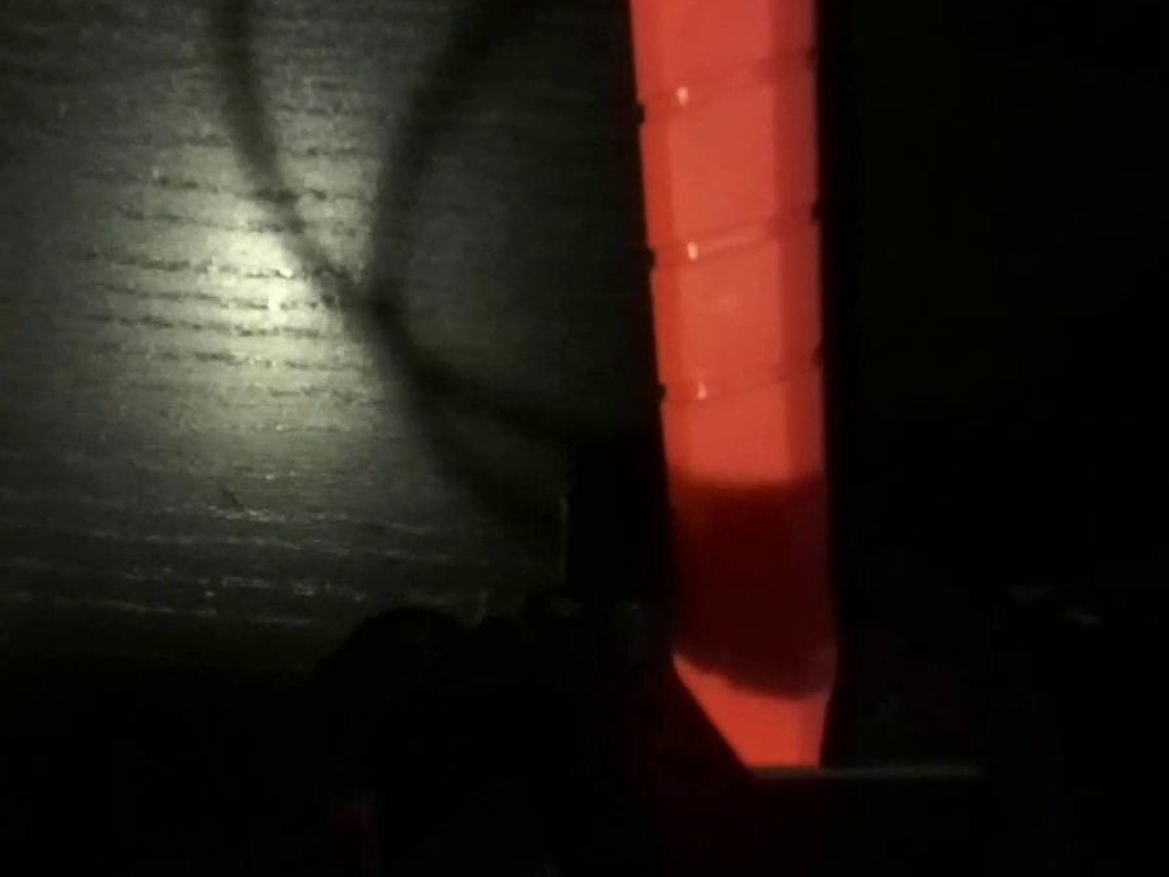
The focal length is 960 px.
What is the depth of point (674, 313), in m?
0.134
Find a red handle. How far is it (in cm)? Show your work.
Pixel: (742, 300)
Endpoints: (656, 366), (821, 361)
Size in the image = sqrt((821 - 656)**2 + (366 - 361)**2) = 165 px
True size ~ 2.3 cm
Distance from the camera = focal length * true size / size in the image = 960 * 2.3 / 165 = 13.4 cm
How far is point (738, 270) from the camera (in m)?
0.130
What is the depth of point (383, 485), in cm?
17.5
